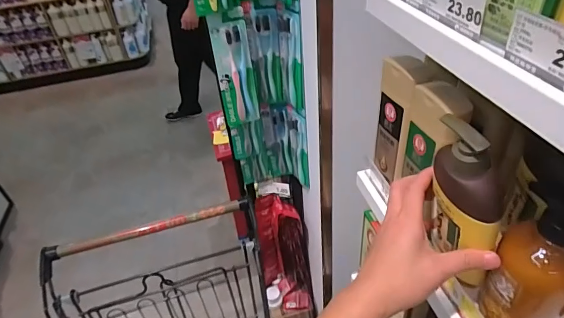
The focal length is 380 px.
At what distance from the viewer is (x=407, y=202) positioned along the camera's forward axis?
15.67 inches

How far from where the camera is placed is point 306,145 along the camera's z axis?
2.955ft

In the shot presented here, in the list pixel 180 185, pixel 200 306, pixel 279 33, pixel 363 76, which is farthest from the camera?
pixel 180 185

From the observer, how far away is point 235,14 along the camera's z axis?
2.352 feet

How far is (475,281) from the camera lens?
44.6 centimetres

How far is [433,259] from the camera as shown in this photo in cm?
37.1

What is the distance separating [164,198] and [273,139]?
1564mm

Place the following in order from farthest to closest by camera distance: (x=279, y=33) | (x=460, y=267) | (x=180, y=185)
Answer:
1. (x=180, y=185)
2. (x=279, y=33)
3. (x=460, y=267)

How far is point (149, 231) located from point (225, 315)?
0.870 ft

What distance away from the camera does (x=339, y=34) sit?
0.614 metres

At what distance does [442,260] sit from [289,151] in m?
0.627

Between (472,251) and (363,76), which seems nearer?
(472,251)

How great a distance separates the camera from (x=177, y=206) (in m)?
2.257

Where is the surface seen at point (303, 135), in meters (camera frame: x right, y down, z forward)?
(0.049, -0.053, 0.886)

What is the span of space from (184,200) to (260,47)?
5.421 ft

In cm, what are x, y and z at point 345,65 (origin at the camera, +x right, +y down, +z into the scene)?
(10.7, -15.6, 63.9)

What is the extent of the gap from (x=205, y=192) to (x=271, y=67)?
161.0cm

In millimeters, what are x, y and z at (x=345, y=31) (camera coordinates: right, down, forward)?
(100, -203, 608)

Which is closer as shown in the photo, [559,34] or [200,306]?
[559,34]

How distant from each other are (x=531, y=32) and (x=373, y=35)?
0.344 m

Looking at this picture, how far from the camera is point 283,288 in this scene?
1.296m

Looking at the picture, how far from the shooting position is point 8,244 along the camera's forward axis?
2.202 metres

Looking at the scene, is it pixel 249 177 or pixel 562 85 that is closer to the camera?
pixel 562 85
